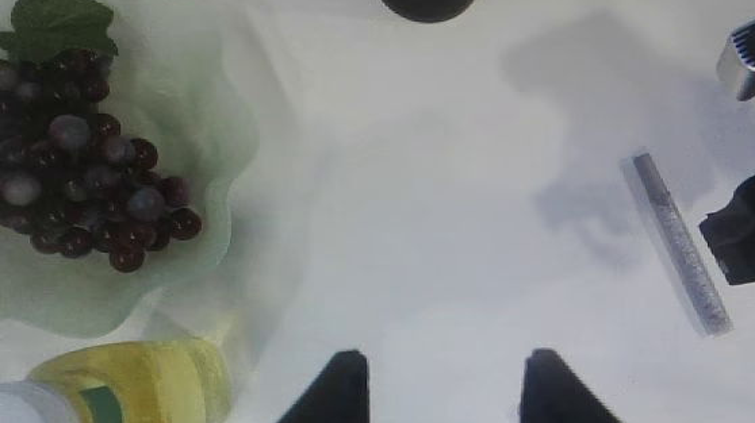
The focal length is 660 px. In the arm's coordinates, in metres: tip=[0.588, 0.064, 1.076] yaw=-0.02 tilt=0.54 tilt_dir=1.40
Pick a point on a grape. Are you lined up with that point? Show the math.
Grape: at (68, 129)
Going straight down, the gripper lands at: (396, 348)
Offset right in the picture ≈ -0.174 m
Offset up in the picture ≈ 0.115 m
Picture right, in the arm's axes = (cos(yaw), sin(yaw)) = (cos(-0.02), sin(-0.02)) = (1.000, -0.020)
Picture up, in the arm's axes = (-sin(yaw), cos(yaw)) = (0.020, 1.000)
Move = offset right · picture right + offset up · picture up = -0.174 · (1.000, -0.020) + 0.115 · (0.020, 1.000) = (-0.172, 0.118) m
Goal = tip + move = (0.588, 0.064) + (-0.172, 0.118) = (0.416, 0.182) m
Length of the move = √((-0.172)² + 0.118²) = 0.209 m
Lined up (within 0.02 m)? 0.209 ≥ 0.02, so no
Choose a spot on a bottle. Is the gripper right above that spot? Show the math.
Bottle: at (100, 415)
Going straight down, the gripper lands at: (396, 348)
Offset right in the picture ≈ -0.116 m
Offset up in the picture ≈ -0.020 m
Picture right, in the arm's axes = (cos(yaw), sin(yaw)) = (cos(-0.02), sin(-0.02)) = (1.000, -0.020)
Picture up, in the arm's axes = (-sin(yaw), cos(yaw)) = (0.020, 1.000)
Move = offset right · picture right + offset up · picture up = -0.116 · (1.000, -0.020) + (-0.020) · (0.020, 1.000) = (-0.116, -0.018) m
Goal = tip + move = (0.588, 0.064) + (-0.116, -0.018) = (0.472, 0.046) m
Length of the move = √((-0.116)² + (-0.018)²) = 0.117 m
Lined up (within 0.02 m)? 0.117 ≥ 0.02, so no
